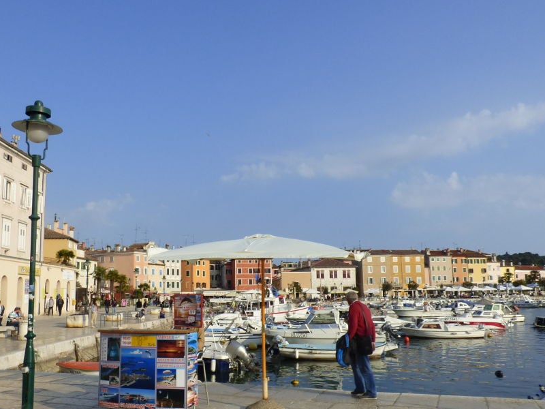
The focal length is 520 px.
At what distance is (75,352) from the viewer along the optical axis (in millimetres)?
22182

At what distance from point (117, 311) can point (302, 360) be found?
20.9 metres

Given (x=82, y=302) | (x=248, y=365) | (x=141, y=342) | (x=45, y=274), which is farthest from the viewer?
(x=82, y=302)

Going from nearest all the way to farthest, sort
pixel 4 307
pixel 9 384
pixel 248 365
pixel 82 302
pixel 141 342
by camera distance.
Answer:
pixel 141 342 → pixel 9 384 → pixel 248 365 → pixel 4 307 → pixel 82 302

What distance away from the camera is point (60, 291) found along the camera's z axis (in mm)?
49834

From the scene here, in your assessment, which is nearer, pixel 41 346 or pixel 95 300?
pixel 41 346

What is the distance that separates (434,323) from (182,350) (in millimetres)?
36882

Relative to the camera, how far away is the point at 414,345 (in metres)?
36.9

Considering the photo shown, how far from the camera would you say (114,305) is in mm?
58353

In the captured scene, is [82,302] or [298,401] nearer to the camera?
[298,401]

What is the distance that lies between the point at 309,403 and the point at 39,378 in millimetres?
6622

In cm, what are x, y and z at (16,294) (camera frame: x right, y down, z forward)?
(-2017, 707, 3959)

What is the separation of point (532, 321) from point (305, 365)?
149 ft

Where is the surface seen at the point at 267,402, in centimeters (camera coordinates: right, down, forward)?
(-8, 317, 811)

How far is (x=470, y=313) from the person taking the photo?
50321mm

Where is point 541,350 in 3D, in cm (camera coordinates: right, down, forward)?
(1750, 959, 3408)

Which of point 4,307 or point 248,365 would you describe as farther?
point 4,307

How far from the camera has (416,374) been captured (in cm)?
2422

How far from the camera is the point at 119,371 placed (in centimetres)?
729

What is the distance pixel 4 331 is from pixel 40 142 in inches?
782

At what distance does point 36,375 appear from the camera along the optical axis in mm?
11888

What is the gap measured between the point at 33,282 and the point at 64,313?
45.9 metres

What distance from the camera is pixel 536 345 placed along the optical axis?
122 ft
